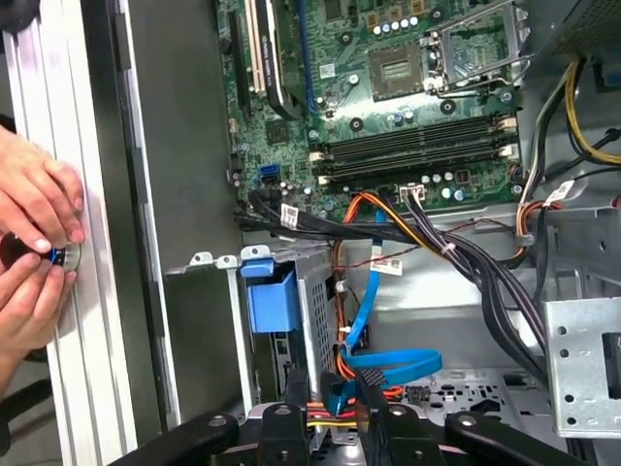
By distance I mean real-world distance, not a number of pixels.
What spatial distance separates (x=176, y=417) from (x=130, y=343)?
1.98 inches

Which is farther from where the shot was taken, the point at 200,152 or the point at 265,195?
the point at 265,195

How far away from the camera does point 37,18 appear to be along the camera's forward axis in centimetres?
44.9

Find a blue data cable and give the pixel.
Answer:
(388, 366)

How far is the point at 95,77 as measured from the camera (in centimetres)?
21.5

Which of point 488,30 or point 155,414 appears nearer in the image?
point 155,414

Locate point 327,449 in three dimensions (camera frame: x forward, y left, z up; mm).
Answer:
(240, -12, -133)

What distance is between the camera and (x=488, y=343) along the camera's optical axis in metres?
0.327

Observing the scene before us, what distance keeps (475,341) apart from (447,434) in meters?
0.247

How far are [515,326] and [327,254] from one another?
0.140 m

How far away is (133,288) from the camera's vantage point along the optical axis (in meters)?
0.215

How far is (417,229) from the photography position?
0.899 feet

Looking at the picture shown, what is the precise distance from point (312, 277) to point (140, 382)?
0.378ft

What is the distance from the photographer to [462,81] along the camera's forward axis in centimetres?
30.4

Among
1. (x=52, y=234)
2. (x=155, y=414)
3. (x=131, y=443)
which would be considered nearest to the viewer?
(x=155, y=414)

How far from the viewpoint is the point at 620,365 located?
162 millimetres

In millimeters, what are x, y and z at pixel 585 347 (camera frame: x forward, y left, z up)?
(164, -120, -47)

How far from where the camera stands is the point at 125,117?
0.706ft
